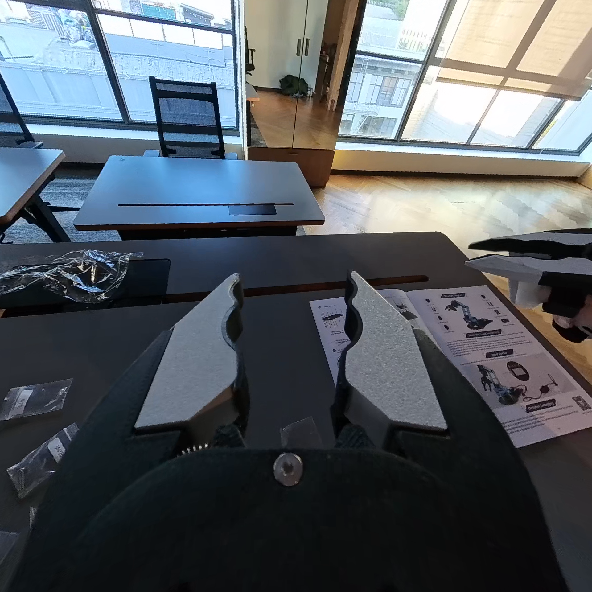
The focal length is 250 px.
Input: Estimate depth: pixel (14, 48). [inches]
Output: 84.8 inches
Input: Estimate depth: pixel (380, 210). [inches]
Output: 113.2 inches
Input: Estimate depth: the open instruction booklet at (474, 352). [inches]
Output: 17.1 inches
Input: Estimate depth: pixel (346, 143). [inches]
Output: 129.1 inches
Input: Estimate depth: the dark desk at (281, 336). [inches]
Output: 16.1 inches
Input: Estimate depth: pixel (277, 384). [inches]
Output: 14.0 inches
